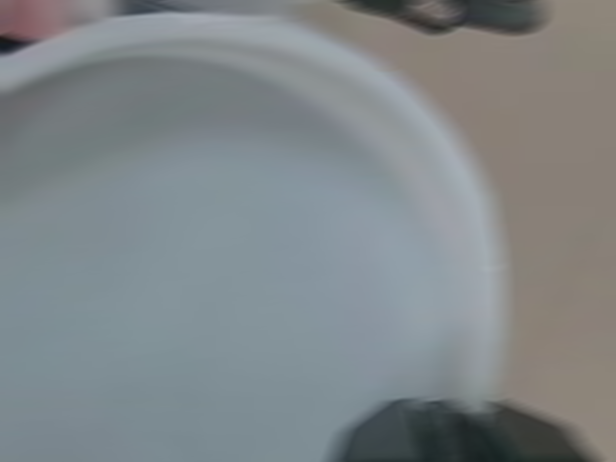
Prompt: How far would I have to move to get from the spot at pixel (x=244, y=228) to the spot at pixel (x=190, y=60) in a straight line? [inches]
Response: About 0.7 in

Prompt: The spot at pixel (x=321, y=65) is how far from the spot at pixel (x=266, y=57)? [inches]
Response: About 0.2 in

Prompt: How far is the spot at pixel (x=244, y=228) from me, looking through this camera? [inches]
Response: About 4.0 in

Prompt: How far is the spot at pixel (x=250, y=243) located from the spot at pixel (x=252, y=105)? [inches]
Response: About 0.6 in

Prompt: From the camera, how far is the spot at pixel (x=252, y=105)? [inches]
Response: About 3.8 in

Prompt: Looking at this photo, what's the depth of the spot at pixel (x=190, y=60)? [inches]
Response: About 3.7 in

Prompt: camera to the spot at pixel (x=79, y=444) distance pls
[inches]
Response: About 3.9 in

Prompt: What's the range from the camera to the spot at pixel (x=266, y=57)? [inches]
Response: About 3.7 in

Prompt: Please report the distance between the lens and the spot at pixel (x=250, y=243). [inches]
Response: About 4.0 in

